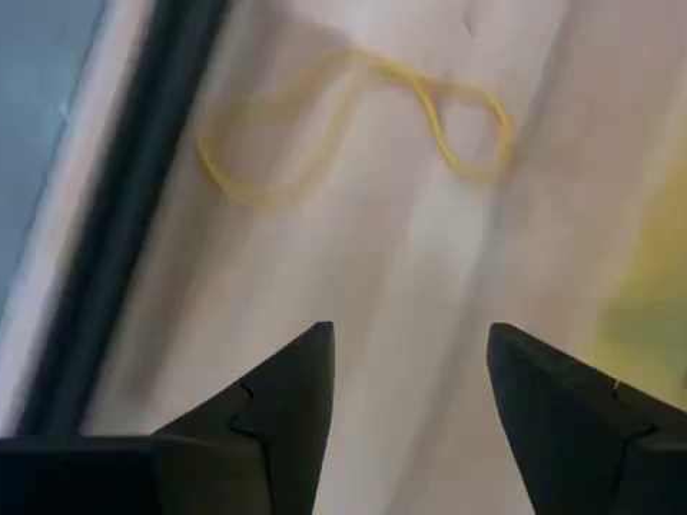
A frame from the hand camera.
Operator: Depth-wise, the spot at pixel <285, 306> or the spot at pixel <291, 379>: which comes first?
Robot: the spot at pixel <291, 379>
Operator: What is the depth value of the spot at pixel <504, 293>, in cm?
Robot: approx. 19.7 centimeters
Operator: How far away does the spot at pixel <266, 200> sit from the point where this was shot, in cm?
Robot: approx. 19.3 centimeters
